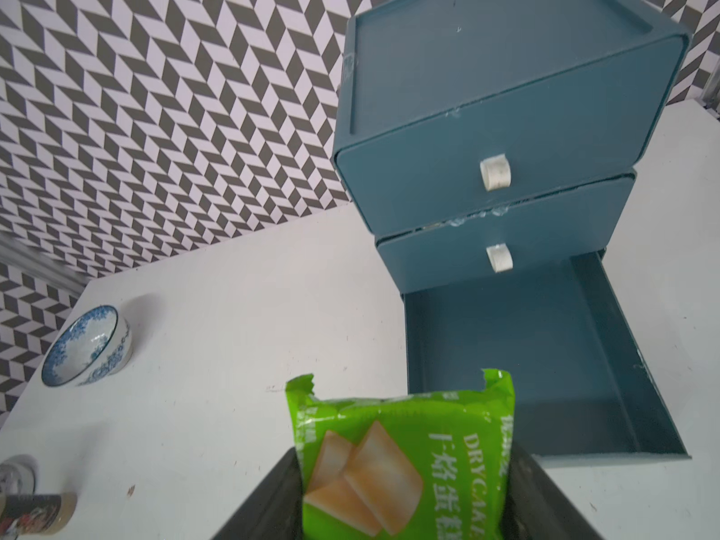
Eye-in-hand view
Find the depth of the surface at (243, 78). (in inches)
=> 15 inches
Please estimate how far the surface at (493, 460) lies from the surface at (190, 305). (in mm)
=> 540 millimetres
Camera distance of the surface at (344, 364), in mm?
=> 358 millimetres
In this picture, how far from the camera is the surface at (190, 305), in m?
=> 0.51 metres
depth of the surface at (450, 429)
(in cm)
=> 7 centimetres
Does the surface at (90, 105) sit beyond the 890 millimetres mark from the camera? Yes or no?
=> No
